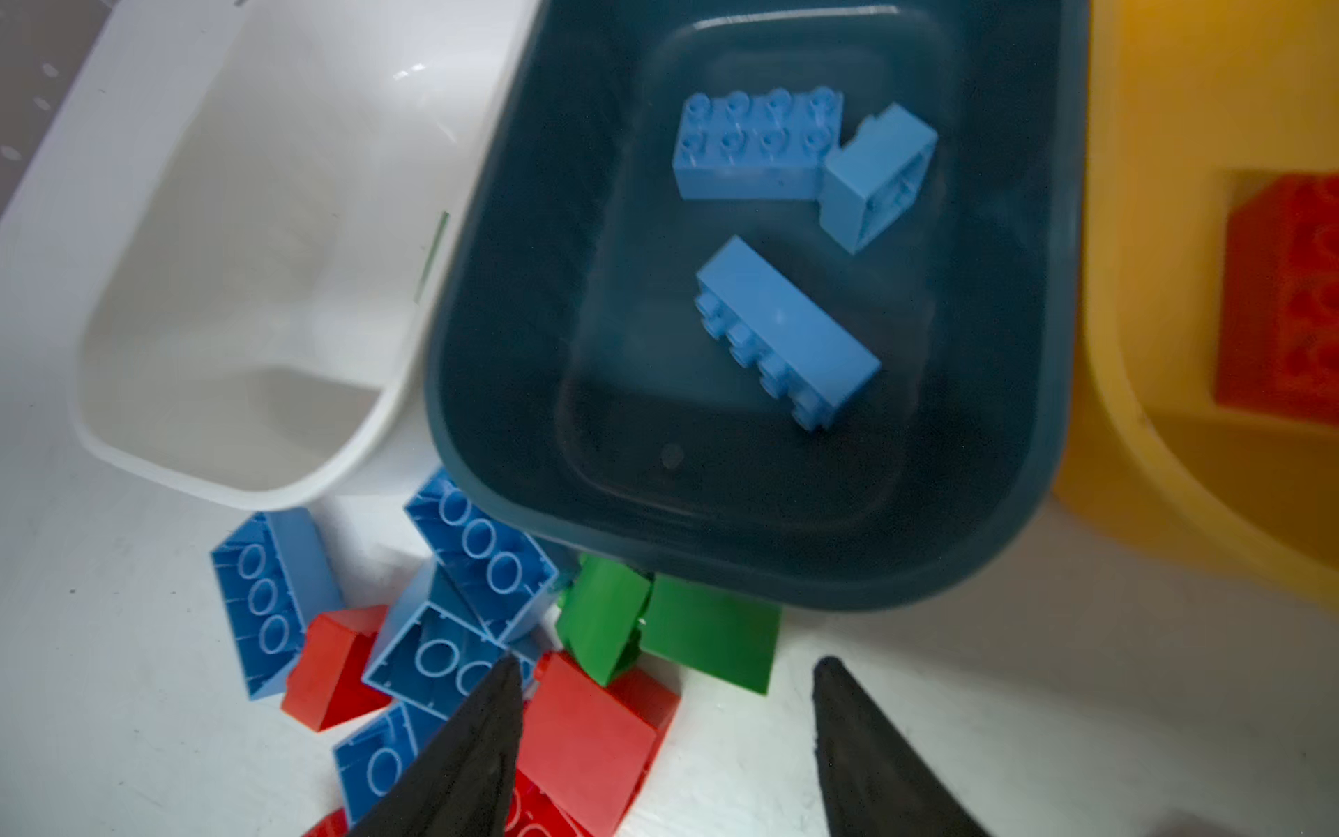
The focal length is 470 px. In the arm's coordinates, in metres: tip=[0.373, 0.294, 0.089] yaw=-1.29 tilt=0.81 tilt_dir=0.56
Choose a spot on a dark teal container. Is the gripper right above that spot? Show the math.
Dark teal container: pixel (607, 431)
Where the gripper would land: (705, 646)
Gap right in the picture ≈ -0.042 m
Gap up in the picture ≈ 0.069 m
Picture right, in the arm's axes = (cos(yaw), sin(yaw)) = (cos(-1.29), sin(-1.29)) = (0.277, -0.961)
Picture up, in the arm's axes = (-sin(yaw), cos(yaw)) = (0.961, 0.277)
Move = gap right × picture right + gap up × picture up = -0.042 × (0.277, -0.961) + 0.069 × (0.961, 0.277) = (0.055, 0.059) m
Goal = tip + move = (0.373, 0.294) + (0.055, 0.059) = (0.428, 0.353) m
Distance to move = √(0.055² + 0.059²) = 0.081 m
Lined up (within 0.02 m)? 0.081 ≥ 0.02, so no
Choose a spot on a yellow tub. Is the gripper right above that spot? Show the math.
Yellow tub: pixel (1192, 123)
Where the gripper would land: (705, 646)
Gap right in the picture ≈ 0.174 m
Gap up in the picture ≈ 0.158 m
Picture right, in the arm's axes = (cos(yaw), sin(yaw)) = (cos(-1.29), sin(-1.29)) = (0.277, -0.961)
Picture up, in the arm's axes = (-sin(yaw), cos(yaw)) = (0.961, 0.277)
Move = gap right × picture right + gap up × picture up = 0.174 × (0.277, -0.961) + 0.158 × (0.961, 0.277) = (0.200, -0.123) m
Goal = tip + move = (0.373, 0.294) + (0.200, -0.123) = (0.573, 0.171) m
Distance to move = √(0.200² + (-0.123)²) = 0.235 m
Lined up (within 0.02 m)? 0.235 ≥ 0.02, so no
